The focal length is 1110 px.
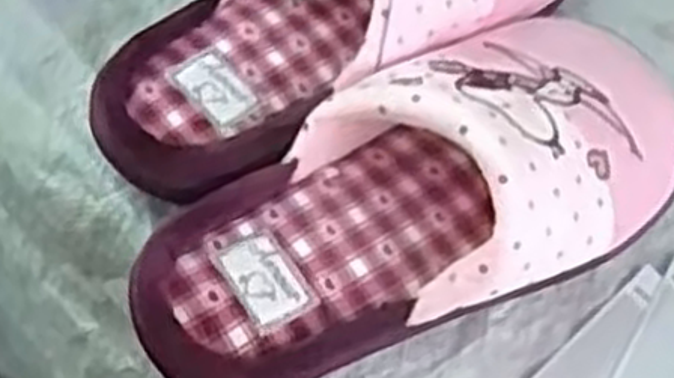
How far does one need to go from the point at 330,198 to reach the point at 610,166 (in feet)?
0.341

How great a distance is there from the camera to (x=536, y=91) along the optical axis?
0.435 meters

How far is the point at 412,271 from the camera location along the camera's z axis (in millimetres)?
412

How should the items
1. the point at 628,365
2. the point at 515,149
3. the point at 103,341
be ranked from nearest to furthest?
the point at 515,149, the point at 628,365, the point at 103,341

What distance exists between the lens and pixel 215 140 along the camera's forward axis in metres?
0.424

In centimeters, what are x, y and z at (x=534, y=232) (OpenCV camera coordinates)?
(6.7, 1.5, 38.9)

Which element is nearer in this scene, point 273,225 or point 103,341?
point 273,225

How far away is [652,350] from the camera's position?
44.2 cm

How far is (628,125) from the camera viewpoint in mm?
441

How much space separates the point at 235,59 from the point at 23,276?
154mm

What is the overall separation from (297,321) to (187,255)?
4.5 centimetres

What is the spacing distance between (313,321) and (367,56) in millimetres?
109

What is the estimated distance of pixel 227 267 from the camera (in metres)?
0.395

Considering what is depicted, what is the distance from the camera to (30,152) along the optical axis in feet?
1.493

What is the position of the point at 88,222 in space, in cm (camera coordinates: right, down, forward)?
(-10.1, 1.4, 44.5)

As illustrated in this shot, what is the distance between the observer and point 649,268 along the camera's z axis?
1.522ft

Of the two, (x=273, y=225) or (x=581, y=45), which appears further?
(x=581, y=45)

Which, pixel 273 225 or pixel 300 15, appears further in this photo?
pixel 300 15

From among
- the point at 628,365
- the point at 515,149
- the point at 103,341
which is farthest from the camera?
the point at 103,341

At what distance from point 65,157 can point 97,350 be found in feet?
0.308

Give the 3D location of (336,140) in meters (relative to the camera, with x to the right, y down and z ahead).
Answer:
(0.000, -0.018, 0.424)

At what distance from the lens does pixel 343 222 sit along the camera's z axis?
1.368 feet

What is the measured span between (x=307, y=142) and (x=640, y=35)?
19.7 centimetres
